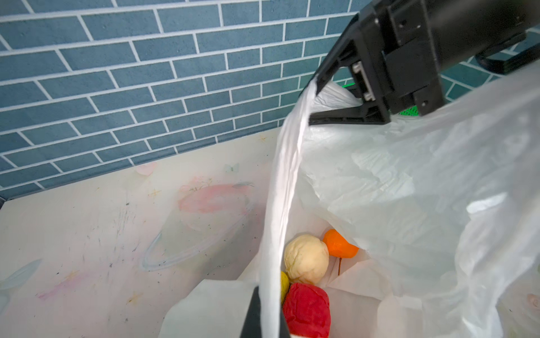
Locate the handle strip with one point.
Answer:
[280, 190]

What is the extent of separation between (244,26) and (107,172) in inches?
19.30

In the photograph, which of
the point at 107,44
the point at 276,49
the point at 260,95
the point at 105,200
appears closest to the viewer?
the point at 107,44

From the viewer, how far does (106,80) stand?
0.383m

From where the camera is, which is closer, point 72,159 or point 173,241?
point 173,241

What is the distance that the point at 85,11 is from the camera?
31.5cm

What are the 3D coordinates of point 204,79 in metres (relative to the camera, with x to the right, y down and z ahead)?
(-0.145, -0.241, 0.467)

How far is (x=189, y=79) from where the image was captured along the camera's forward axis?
1.485 ft

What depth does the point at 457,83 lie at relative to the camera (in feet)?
1.840

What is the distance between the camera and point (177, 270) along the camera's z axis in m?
0.346

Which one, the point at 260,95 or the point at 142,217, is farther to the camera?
the point at 260,95

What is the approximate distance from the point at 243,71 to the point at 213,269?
45.0cm

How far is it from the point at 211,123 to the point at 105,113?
0.240 meters

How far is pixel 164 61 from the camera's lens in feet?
1.337

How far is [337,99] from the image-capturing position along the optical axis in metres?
0.152

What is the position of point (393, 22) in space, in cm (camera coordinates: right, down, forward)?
(7.6, -8.8, 11.1)

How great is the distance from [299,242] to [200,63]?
0.428 meters

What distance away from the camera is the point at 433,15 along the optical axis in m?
0.106
